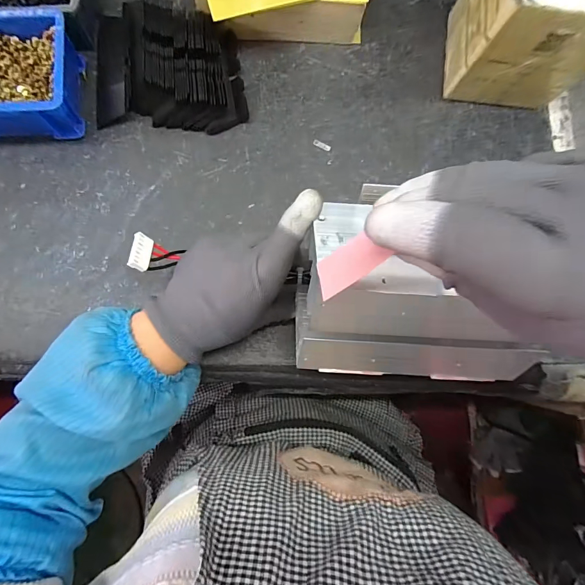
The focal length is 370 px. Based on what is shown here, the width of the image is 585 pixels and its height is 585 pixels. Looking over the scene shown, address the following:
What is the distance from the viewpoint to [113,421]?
237 millimetres

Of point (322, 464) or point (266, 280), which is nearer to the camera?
point (266, 280)

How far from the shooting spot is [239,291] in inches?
10.02

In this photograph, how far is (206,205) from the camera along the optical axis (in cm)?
35.2

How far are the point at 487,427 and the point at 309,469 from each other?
0.569m

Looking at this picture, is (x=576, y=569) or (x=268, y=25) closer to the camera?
(x=268, y=25)

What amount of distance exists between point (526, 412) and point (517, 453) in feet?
0.250

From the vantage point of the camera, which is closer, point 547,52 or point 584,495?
point 547,52

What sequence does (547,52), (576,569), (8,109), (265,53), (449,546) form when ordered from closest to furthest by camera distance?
(449,546), (8,109), (547,52), (265,53), (576,569)

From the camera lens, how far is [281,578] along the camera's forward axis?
194mm

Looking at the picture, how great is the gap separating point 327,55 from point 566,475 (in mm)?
789

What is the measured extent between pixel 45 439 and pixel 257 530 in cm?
16.4

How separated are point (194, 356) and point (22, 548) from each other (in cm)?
15.4

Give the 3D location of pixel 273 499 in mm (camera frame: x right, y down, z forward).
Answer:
(-14, 131, 235)

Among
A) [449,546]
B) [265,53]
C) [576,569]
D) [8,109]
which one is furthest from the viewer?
[576,569]

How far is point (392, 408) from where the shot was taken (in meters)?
0.543

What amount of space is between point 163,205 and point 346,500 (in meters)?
0.293

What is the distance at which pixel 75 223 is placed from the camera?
330mm

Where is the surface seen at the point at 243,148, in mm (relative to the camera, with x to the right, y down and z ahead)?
(-53, -146, 365)

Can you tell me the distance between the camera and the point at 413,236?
0.448ft

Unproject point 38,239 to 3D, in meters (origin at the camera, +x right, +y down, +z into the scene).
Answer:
(-0.244, -0.050, 0.323)

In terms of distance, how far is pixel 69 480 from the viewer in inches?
9.87

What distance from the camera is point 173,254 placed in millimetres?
292
